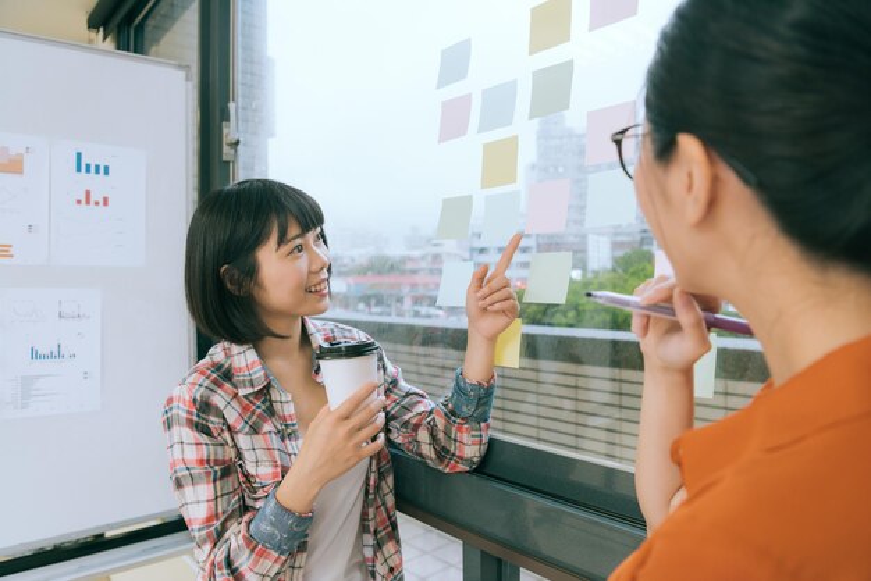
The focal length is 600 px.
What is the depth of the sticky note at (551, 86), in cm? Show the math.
Edges: (571, 61), (530, 117)
Actual size ~ 12.6 cm
Apparent size = sqrt((571 - 530)**2 + (117 - 61)**2) = 69 px
Depth = focal length * actual size / apparent size = 600 * 12.6 / 69 = 109.6 cm
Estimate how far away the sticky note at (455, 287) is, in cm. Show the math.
Edges: (460, 261), (451, 307)
Actual size ~ 10.1 cm
Apparent size = sqrt((460 - 451)**2 + (307 - 261)**2) = 47 px
Depth = focal length * actual size / apparent size = 600 * 10.1 / 47 = 128.9 cm
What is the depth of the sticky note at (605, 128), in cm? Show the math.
Edges: (610, 105), (610, 163)
Actual size ~ 9.6 cm
Apparent size = 163 - 105 = 58 px
Depth = focal length * actual size / apparent size = 600 * 9.6 / 58 = 99.3 cm
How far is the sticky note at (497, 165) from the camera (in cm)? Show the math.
Edges: (500, 138), (498, 187)
Actual size ~ 9.4 cm
Apparent size = sqrt((500 - 498)**2 + (187 - 138)**2) = 49 px
Depth = focal length * actual size / apparent size = 600 * 9.4 / 49 = 115.1 cm
